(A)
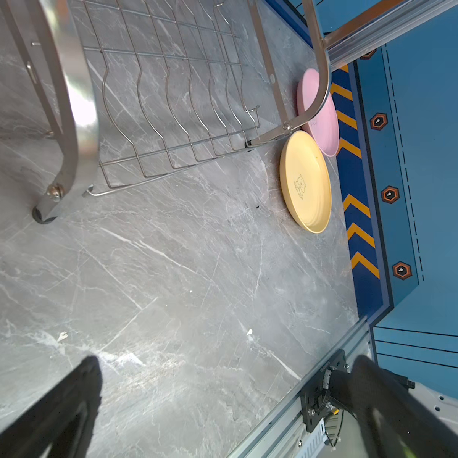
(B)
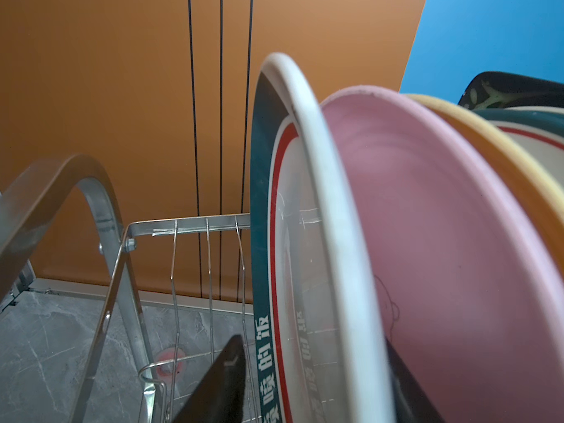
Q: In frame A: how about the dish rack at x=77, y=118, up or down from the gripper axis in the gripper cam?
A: up
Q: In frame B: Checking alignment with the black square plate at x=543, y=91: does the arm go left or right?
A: right
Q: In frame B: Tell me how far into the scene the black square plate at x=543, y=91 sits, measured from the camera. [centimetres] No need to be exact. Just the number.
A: 17
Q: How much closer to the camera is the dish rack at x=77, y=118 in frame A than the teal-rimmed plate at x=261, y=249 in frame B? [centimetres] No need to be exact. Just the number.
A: 11
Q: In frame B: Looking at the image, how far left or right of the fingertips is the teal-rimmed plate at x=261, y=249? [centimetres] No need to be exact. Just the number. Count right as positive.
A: -3
